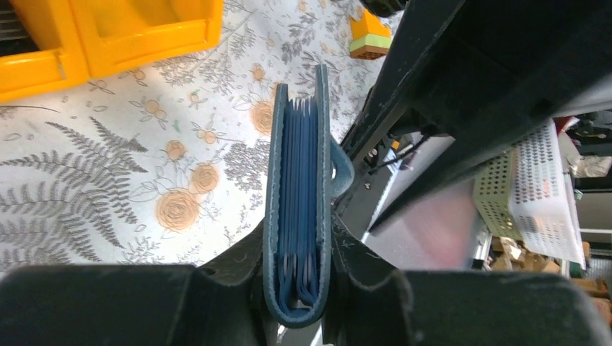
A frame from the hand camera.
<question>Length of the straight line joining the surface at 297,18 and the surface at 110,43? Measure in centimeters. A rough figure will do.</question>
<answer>Approx. 27cm</answer>
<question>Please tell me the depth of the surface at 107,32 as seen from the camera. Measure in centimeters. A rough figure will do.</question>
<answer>Approx. 26cm</answer>
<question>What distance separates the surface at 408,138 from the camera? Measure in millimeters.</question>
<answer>Approx. 583mm</answer>
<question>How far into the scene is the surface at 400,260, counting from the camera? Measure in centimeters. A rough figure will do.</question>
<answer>Approx. 54cm</answer>
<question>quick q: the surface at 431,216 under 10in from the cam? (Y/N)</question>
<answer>N</answer>
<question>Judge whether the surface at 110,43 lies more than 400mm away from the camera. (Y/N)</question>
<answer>N</answer>
